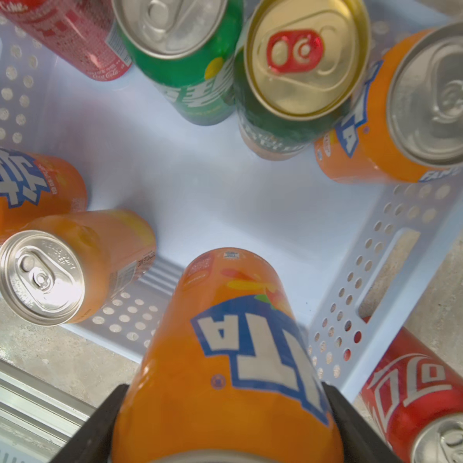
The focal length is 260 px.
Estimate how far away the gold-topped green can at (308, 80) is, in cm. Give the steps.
Actual size ~ 5.7 cm
Edges: (234, 80), (360, 80)
Size in pixels = 360 - 234 = 126 px
Depth = focal length * actual size / size in pixels = 260 * 5.7 / 126 = 11.8 cm
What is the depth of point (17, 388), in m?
0.315
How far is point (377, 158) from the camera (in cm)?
13.3
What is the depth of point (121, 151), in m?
0.246
